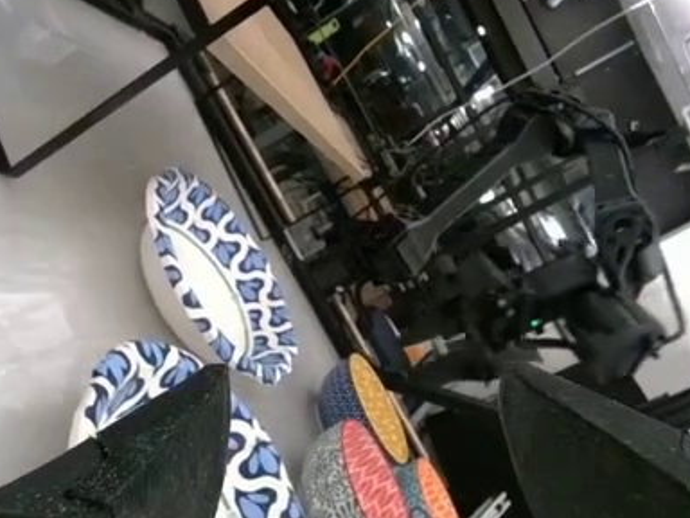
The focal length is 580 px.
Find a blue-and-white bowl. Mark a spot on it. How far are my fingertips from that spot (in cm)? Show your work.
Where the fingertips would meet: at (366, 391), depth ≈ 11.0 cm
Blue-and-white bowl: at (212, 285), depth ≈ 50.3 cm
Ahead = object depth − fingertip depth = 50.3 − 11.0 = 39.3 cm
Right of the fingertips ≈ -9.6 cm
Down from the fingertips ≈ -2.2 cm
Total distance = √(ahead² + right² + down²) = √(39.3² + (-9.6)² + (-2.2)²) = 40.5 cm
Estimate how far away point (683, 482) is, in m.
0.062
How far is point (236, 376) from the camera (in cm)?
47.3
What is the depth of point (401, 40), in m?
3.943
